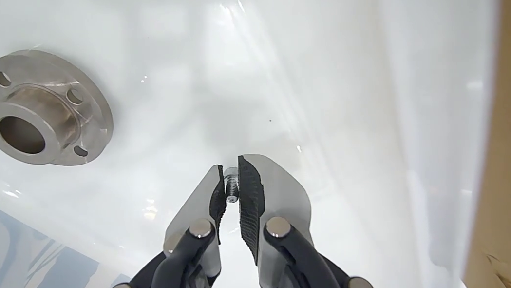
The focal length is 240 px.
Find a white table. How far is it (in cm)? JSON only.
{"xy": [295, 43], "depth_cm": 9.8}
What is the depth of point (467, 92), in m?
0.112
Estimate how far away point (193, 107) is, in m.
0.116
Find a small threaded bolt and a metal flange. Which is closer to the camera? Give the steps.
Small threaded bolt: at (231, 189), depth ≈ 12.3 cm
Metal flange: at (45, 113), depth ≈ 9.1 cm
Depths: 9.1 < 12.3
Answer: metal flange
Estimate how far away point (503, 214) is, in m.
0.125
